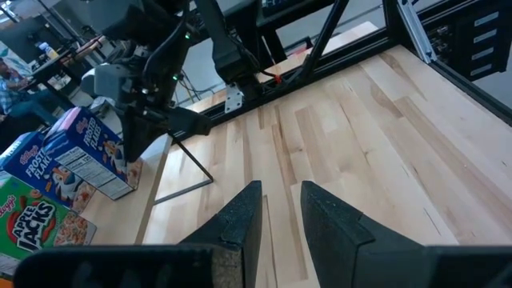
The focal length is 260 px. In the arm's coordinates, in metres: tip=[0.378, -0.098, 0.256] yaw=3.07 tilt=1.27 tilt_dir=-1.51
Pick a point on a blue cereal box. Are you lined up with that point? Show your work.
Blue cereal box: at (27, 164)
Where the gripper would land if it went straight down: below the picture
Offset right in the picture: about -0.366 m
Offset up in the picture: about 0.187 m
Picture right, in the arm's axes = (cos(yaw), sin(yaw)) = (cos(3.07), sin(3.07)) = (-0.997, 0.072)
Picture up, in the arm's axes = (-sin(yaw), cos(yaw)) = (-0.072, -0.997)
Move = offset right * picture right + offset up * picture up = -0.366 * (-0.997, 0.072) + 0.187 * (-0.072, -0.997) = (0.351, -0.213) m
New position = tip + move = (0.378, -0.098) + (0.351, -0.213) = (0.729, -0.311) m
Distance to move = sqrt(0.351^2 + (-0.213)^2) = 0.411 m
Lined up (within 0.02 m)? 0.411 >= 0.02, so no
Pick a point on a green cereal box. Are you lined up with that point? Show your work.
Green cereal box: at (40, 225)
Where the gripper would land if it went straight down: below the picture
Offset right in the picture: about -0.307 m
Offset up in the picture: about 0.098 m
Picture right, in the arm's axes = (cos(yaw), sin(yaw)) = (cos(3.07), sin(3.07)) = (-0.997, 0.072)
Picture up, in the arm's axes = (-sin(yaw), cos(yaw)) = (-0.072, -0.997)
Move = offset right * picture right + offset up * picture up = -0.307 * (-0.997, 0.072) + 0.098 * (-0.072, -0.997) = (0.299, -0.120) m
New position = tip + move = (0.378, -0.098) + (0.299, -0.120) = (0.677, -0.218) m
Distance to move = sqrt(0.299^2 + (-0.120)^2) = 0.322 m
Lined up (within 0.02 m)? 0.322 >= 0.02, so no
